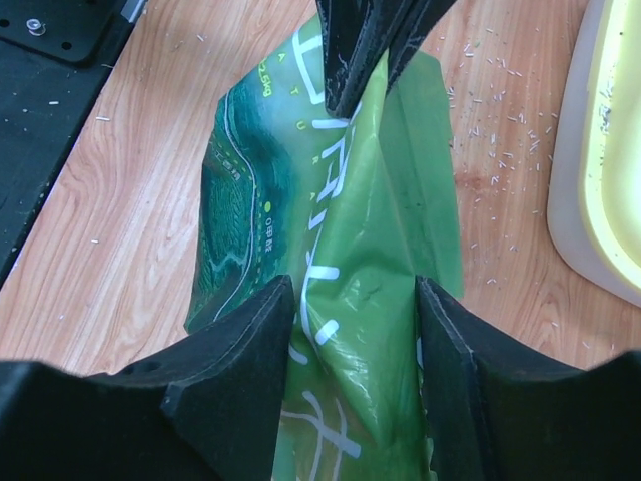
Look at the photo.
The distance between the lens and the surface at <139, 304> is 28.6cm.
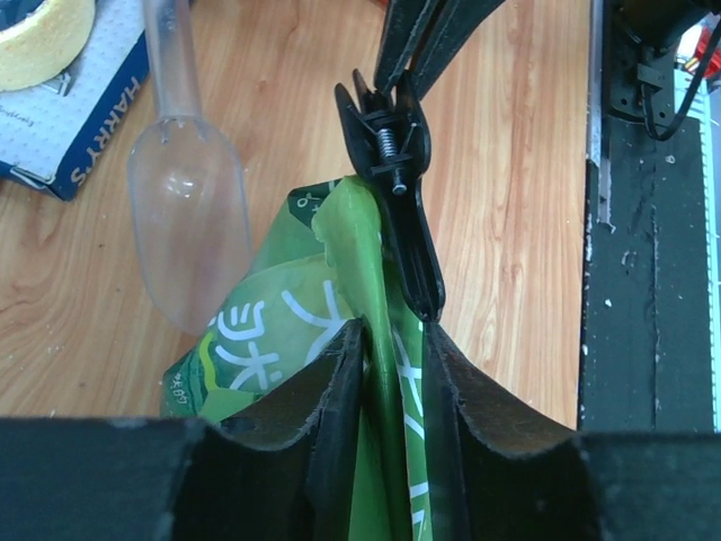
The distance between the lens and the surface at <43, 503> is 3.2cm.
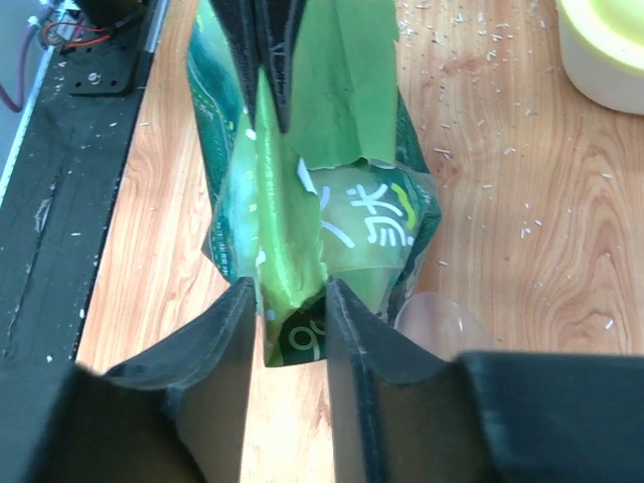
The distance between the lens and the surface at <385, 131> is 18.6cm.
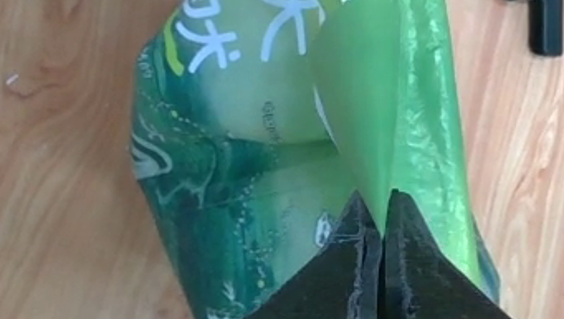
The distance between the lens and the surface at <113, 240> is 38.1cm.
